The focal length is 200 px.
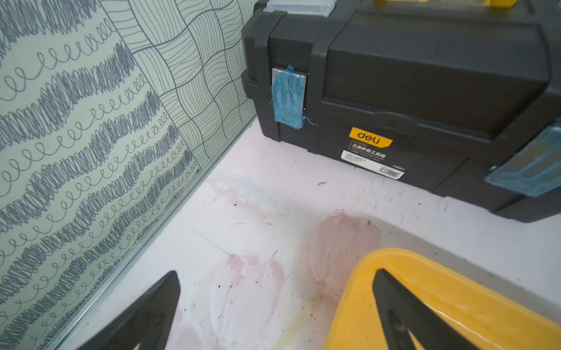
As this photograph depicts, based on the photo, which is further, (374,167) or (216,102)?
(216,102)

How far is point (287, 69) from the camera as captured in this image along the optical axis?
0.752 ft

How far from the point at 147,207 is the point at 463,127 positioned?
1.402 ft

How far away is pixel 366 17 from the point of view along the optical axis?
0.19m

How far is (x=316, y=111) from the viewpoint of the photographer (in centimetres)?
25.0

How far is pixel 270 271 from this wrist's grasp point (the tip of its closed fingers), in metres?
0.16

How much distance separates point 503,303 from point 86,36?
0.43m

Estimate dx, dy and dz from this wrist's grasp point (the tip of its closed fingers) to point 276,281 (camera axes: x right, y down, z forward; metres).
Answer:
(0.000, 0.075, 0.142)

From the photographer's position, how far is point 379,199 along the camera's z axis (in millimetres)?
282

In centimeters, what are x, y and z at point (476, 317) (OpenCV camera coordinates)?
(19.1, 13.2, 18.7)

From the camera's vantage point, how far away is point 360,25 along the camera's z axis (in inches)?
7.44

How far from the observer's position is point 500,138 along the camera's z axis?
17.6 centimetres

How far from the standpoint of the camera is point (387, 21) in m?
0.18

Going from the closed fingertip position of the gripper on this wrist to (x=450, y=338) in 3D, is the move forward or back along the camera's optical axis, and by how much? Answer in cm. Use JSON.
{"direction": "back", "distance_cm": 3.7}

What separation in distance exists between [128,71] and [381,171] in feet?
1.15

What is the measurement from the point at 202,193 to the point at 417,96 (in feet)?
0.99

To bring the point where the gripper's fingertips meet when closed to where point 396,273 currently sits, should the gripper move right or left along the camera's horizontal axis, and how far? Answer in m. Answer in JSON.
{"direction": "right", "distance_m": 0.119}

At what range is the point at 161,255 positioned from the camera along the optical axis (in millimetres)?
267

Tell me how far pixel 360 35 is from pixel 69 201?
35.8 cm

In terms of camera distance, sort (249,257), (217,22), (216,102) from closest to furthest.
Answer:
(249,257) → (217,22) → (216,102)

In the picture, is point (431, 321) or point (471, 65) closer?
point (431, 321)

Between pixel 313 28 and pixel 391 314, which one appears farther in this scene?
pixel 313 28

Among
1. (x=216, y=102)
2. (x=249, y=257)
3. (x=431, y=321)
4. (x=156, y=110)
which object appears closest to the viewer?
(x=431, y=321)

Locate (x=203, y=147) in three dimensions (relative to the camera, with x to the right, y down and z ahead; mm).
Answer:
(-144, -42, 387)

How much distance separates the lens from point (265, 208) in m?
0.29

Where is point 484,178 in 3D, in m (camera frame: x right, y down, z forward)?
(0.222, 0.008, 0.210)

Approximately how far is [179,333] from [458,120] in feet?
1.16
